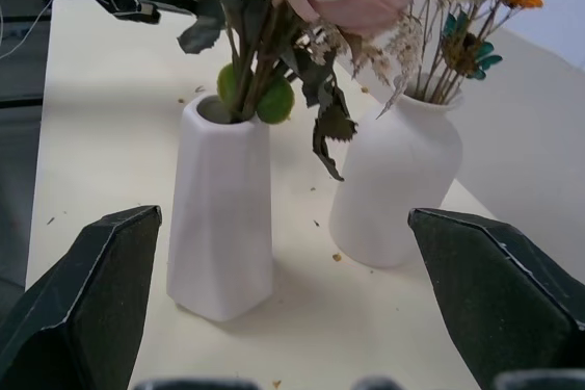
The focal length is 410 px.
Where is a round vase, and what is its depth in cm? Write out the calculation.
Location: (394, 181)
Endpoints: (345, 158), (441, 202)
Span in pixels = √((441 - 345)² + (202 - 158)²) = 106 px
True span ≈ 7.6 cm
Distance = focal length × true span / span in pixels = 410 × 7.6 / 106 = 29.4 cm
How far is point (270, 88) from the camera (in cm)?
20.4
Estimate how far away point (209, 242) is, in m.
0.244
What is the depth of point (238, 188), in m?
0.223
